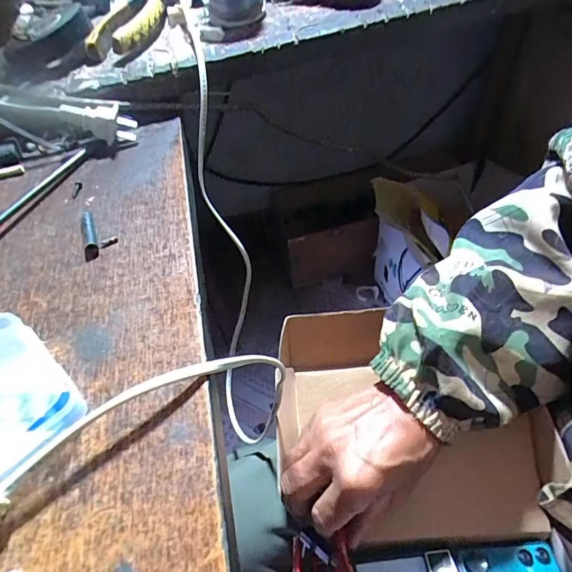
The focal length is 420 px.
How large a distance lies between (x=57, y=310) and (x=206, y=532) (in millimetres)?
146

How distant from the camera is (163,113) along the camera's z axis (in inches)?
14.23

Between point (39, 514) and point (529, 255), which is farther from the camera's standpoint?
point (529, 255)

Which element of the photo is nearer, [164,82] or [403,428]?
[403,428]

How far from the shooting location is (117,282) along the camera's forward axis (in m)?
0.243

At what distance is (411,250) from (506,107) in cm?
41.8

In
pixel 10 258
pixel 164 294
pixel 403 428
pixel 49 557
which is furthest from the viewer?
pixel 403 428

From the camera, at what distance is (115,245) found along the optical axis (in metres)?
0.262

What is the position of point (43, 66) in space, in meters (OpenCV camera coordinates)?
(-0.214, -0.193, 0.371)

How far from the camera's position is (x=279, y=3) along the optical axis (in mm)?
431

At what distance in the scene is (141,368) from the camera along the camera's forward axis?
0.674 feet

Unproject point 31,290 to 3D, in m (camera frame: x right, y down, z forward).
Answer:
(-0.148, 0.003, 0.245)

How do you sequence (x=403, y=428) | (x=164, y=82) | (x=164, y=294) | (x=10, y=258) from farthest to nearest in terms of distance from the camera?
(x=164, y=82), (x=403, y=428), (x=10, y=258), (x=164, y=294)

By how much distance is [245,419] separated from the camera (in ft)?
3.404

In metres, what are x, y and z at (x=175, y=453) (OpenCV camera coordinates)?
(-0.047, 0.071, 0.178)

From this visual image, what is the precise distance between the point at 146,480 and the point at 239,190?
1.198 meters

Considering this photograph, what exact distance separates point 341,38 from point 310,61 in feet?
0.118

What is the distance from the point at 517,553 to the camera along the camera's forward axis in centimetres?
33.2

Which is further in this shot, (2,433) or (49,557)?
(2,433)

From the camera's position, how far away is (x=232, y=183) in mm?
1273

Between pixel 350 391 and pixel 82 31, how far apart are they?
39.0 cm

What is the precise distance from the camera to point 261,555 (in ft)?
1.185

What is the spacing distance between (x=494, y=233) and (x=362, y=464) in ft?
0.699
